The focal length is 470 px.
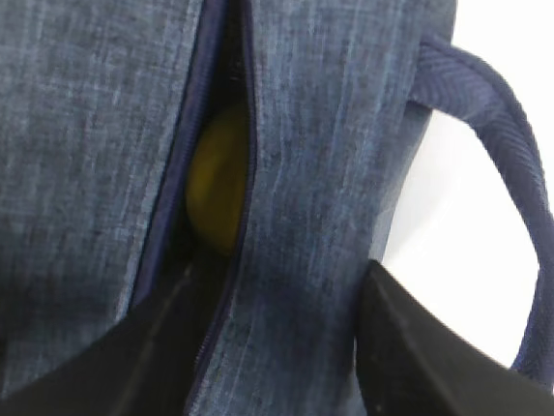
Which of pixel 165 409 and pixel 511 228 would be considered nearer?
pixel 165 409

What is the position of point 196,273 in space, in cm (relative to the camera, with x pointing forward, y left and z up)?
(11.6, 1.9, -1.6)

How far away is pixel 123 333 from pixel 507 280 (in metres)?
0.274

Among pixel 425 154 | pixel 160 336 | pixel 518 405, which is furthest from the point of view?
pixel 425 154

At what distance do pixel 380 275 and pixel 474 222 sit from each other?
0.695ft

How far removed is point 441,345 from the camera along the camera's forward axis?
3.20 inches

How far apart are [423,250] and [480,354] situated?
228 mm

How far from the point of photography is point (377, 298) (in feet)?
0.323

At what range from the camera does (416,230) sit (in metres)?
0.298

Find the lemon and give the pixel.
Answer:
[216,188]

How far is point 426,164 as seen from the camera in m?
0.292

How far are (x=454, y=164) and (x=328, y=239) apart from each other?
210 mm

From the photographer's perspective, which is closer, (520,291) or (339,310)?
(339,310)

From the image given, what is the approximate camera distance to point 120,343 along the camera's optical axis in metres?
0.081

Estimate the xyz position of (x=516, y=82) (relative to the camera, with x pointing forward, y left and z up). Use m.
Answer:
(0.281, -0.142, 0.074)

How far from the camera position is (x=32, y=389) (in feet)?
0.226

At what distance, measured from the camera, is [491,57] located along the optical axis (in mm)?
280

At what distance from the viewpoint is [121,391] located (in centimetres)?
6.8
